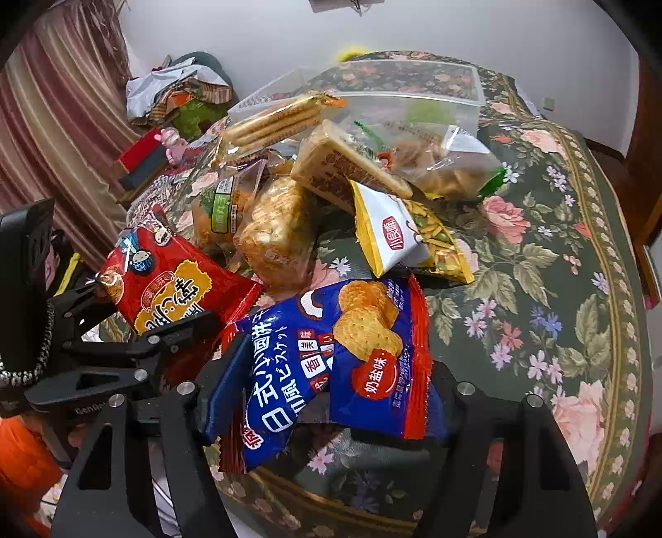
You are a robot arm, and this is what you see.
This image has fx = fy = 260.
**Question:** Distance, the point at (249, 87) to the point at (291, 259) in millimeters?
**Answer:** 1885

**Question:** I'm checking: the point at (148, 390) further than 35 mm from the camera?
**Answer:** Yep

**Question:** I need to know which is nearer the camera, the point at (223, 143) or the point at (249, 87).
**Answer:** point at (223, 143)

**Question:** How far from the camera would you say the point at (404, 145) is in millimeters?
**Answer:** 153

